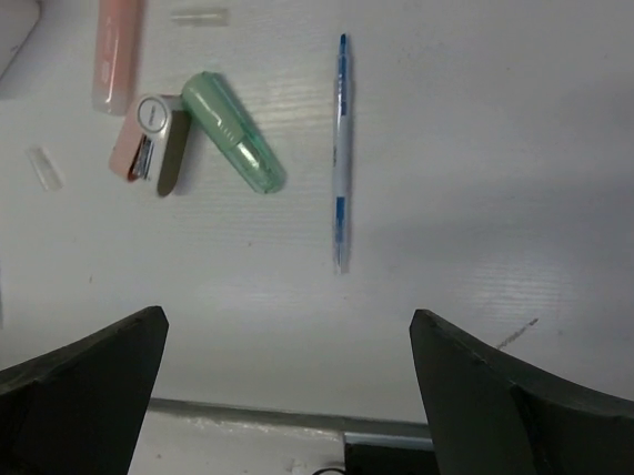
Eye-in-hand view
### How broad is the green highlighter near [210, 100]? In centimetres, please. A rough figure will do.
Around 3 centimetres

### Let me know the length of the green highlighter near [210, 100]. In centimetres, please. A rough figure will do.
Around 9 centimetres

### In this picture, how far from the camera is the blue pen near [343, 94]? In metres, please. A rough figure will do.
Around 0.26 metres

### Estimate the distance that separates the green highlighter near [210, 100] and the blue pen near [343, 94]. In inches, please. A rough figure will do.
Around 3 inches

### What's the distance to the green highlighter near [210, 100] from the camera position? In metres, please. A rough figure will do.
Around 0.27 metres

